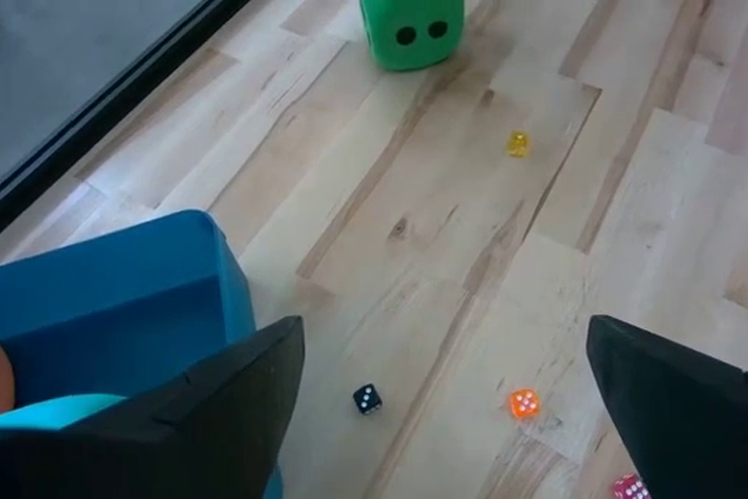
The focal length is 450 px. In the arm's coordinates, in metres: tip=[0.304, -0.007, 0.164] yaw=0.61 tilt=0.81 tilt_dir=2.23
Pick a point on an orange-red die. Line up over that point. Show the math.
Orange-red die: at (522, 399)
Spot straight below the gripper: (441, 418)
Offset right in the picture ≈ 0.048 m
Offset up in the picture ≈ 0.010 m
Picture right, in the arm's axes = (cos(yaw), sin(yaw)) = (cos(0.61), sin(0.61)) = (0.820, 0.573)
Picture up, in the arm's axes = (-sin(yaw), cos(yaw)) = (-0.573, 0.820)
Move = offset right × picture right + offset up × picture up = 0.048 × (0.820, 0.573) + 0.010 × (-0.573, 0.820) = (0.034, 0.036) m
Target = tip + move = (0.304, -0.007) + (0.034, 0.036) = (0.338, 0.029) m
Distance to move = √(0.034² + 0.036²) = 0.050 m
Already lined up (within 0.02 m)? 0.050 ≥ 0.02, so no
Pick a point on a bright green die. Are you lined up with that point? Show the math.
Bright green die: at (414, 27)
Spot straight below the gripper: (441, 418)
Offset right in the picture ≈ -0.014 m
Offset up in the picture ≈ 0.296 m
Picture right, in the arm's axes = (cos(yaw), sin(yaw)) = (cos(0.61), sin(0.61)) = (0.820, 0.573)
Picture up, in the arm's axes = (-sin(yaw), cos(yaw)) = (-0.573, 0.820)
Move = offset right × picture right + offset up × picture up = -0.014 × (0.820, 0.573) + 0.296 × (-0.573, 0.820) = (-0.181, 0.235) m
Target = tip + move = (0.304, -0.007) + (-0.181, 0.235) = (0.123, 0.228) m
Distance to move = √((-0.181)² + 0.235²) = 0.297 m
Lined up (within 0.02 m)? 0.297 ≥ 0.02, so no
